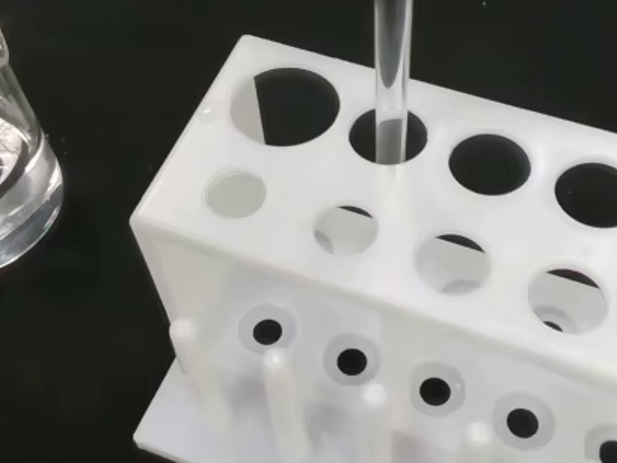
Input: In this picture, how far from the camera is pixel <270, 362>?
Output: 0.235 meters.
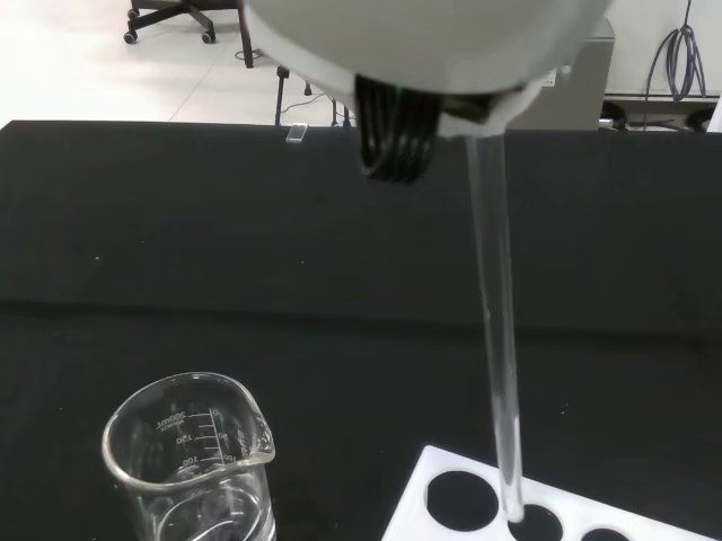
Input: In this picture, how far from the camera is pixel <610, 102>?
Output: 2.433 meters.
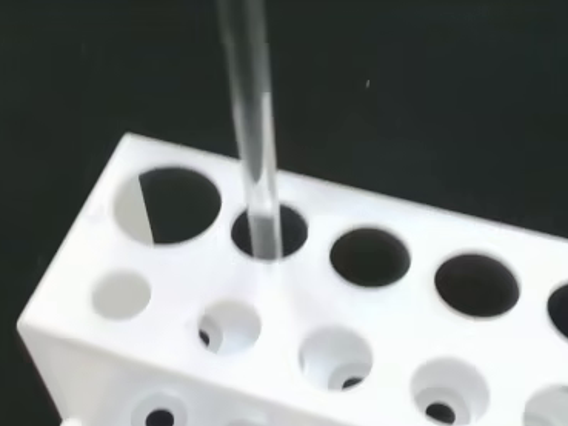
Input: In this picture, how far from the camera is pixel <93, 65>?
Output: 0.420 meters.
